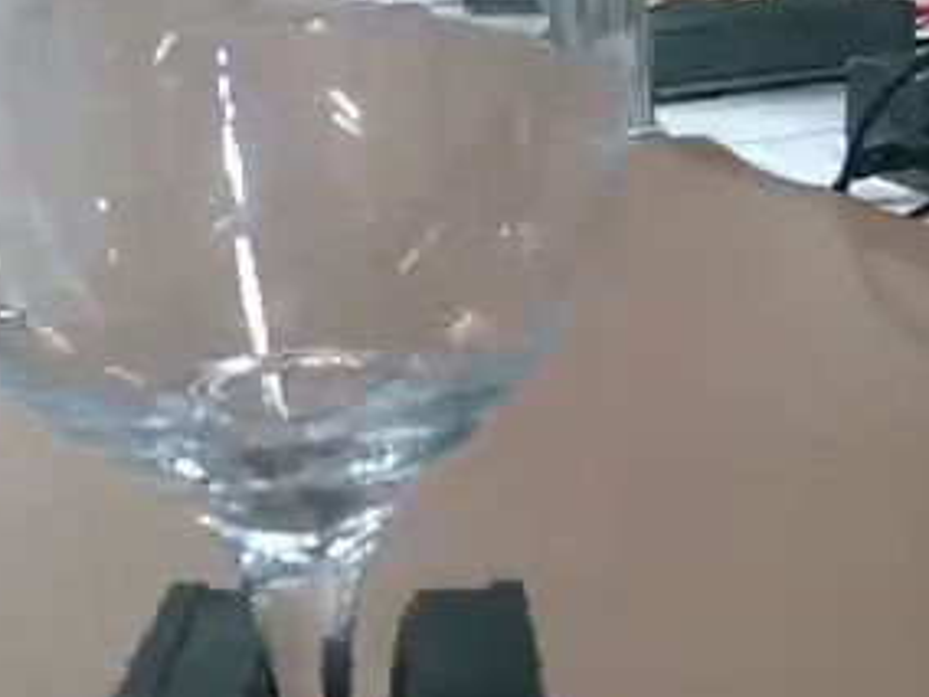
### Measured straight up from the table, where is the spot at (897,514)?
0.0 centimetres

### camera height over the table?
15.7 centimetres

